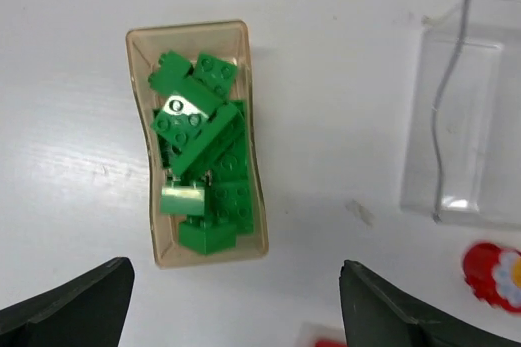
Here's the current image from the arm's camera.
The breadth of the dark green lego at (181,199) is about 2.2 cm.
